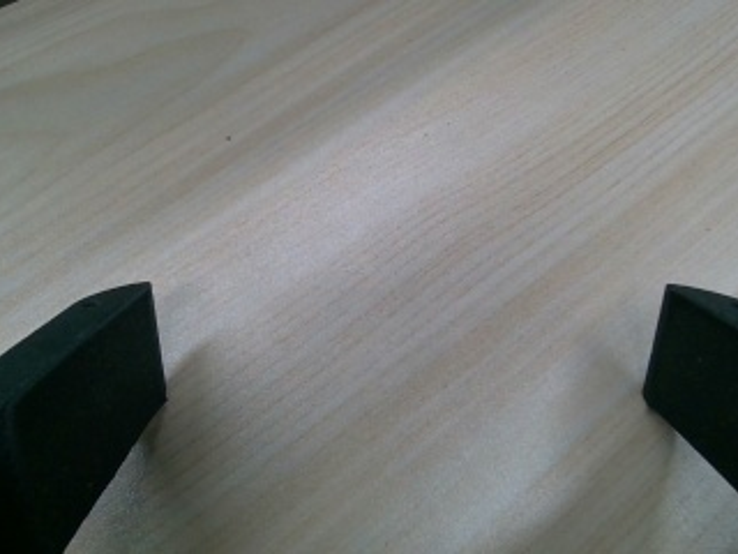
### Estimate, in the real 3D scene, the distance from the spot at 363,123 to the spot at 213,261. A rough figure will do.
About 3 inches.

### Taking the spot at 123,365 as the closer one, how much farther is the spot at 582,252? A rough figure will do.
About 3 inches.

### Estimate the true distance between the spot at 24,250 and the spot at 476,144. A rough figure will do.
About 6 inches.

